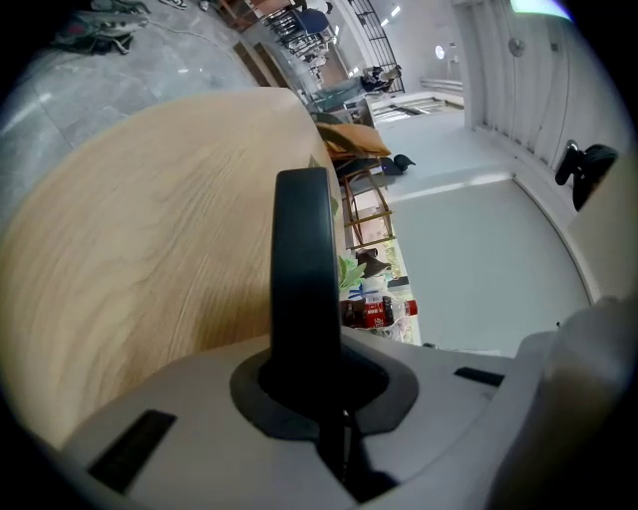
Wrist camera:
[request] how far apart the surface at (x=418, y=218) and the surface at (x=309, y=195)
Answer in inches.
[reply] 63.5
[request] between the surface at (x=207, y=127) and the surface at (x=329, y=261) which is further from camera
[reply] surface at (x=207, y=127)
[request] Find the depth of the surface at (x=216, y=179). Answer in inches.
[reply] 4.4
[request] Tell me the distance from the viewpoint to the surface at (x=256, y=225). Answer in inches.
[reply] 6.0
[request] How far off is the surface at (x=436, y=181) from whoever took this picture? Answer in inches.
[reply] 50.5
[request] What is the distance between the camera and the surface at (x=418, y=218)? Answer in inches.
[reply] 51.4
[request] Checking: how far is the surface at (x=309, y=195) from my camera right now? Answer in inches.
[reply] 2.8
